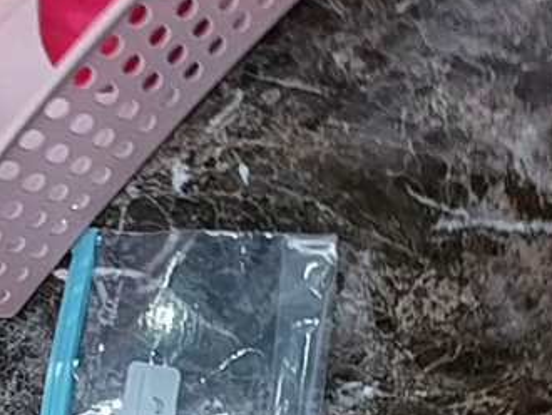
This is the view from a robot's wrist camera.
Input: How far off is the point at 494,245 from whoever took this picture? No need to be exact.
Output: 20 cm.
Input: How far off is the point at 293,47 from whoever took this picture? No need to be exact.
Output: 25 cm.
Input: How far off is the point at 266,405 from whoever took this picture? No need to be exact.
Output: 21 cm.
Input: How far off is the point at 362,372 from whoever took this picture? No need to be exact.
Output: 20 cm.
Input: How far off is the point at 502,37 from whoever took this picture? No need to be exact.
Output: 22 cm.
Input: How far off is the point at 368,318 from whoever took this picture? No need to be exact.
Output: 21 cm.
